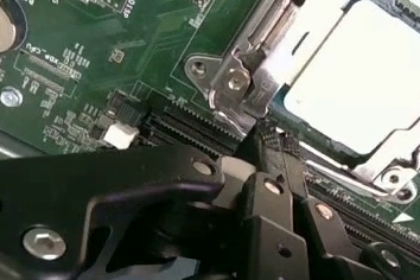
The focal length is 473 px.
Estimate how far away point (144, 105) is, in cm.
16.1
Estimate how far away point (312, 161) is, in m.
0.18
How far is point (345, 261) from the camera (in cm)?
10.0
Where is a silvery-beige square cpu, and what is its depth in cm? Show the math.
Position in the image: (372, 76)
Edge pixels: (329, 136), (410, 27)
Apparent size = √((410 - 329)² + (136 - 27)²) = 136 px
Actual size ≈ 4.3 cm
Depth = focal length × actual size / apparent size = 473 × 4.3 / 136 = 15.0 cm
